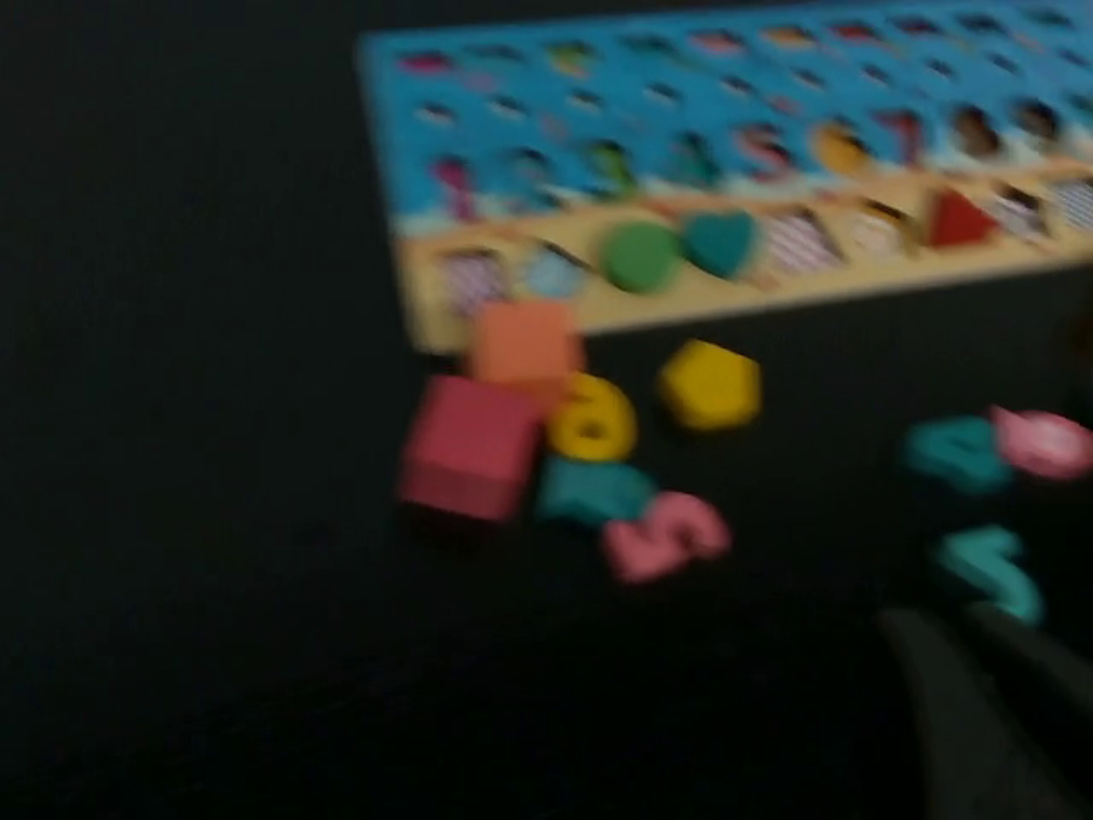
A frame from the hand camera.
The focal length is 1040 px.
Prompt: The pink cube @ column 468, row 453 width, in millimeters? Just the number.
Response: 46

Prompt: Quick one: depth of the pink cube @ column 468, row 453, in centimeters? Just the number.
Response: 38.7

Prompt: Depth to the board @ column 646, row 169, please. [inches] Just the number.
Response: 20.1

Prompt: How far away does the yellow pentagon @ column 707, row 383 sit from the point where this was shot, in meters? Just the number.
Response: 0.444

